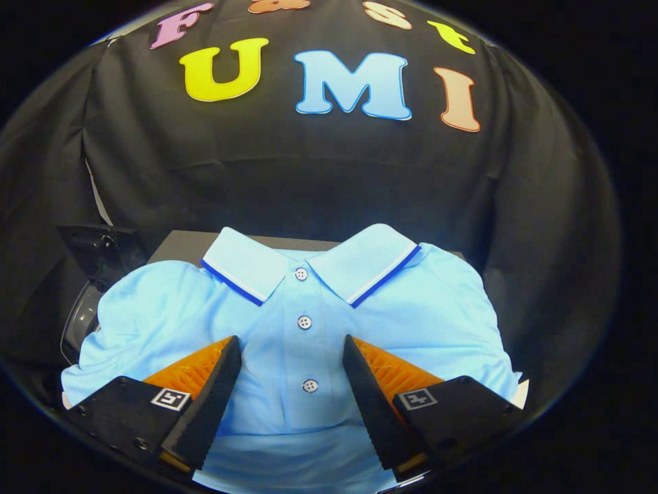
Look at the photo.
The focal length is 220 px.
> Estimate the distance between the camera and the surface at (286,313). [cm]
~14.2 cm.
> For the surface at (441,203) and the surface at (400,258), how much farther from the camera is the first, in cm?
~54.7 cm.
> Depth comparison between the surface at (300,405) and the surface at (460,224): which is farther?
The surface at (460,224).
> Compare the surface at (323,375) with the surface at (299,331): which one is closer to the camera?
The surface at (323,375).
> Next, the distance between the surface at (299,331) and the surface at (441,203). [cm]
~76.1 cm.
